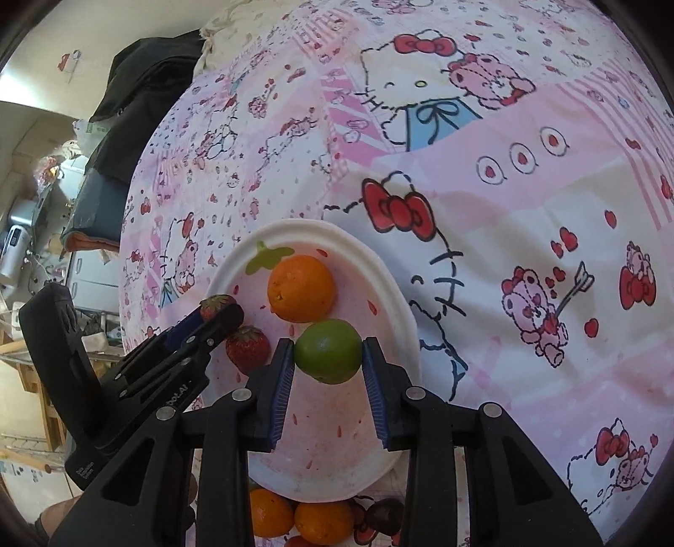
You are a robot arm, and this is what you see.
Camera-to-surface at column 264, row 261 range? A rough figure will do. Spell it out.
twenty centimetres
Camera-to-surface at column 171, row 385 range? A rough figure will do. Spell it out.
eleven centimetres
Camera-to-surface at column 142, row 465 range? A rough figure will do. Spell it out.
four centimetres
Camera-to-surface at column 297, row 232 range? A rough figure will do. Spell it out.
seventeen centimetres
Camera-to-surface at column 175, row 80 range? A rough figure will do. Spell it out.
sixty-three centimetres
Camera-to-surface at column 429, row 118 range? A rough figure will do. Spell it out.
thirteen centimetres
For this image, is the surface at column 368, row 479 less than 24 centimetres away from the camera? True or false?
true
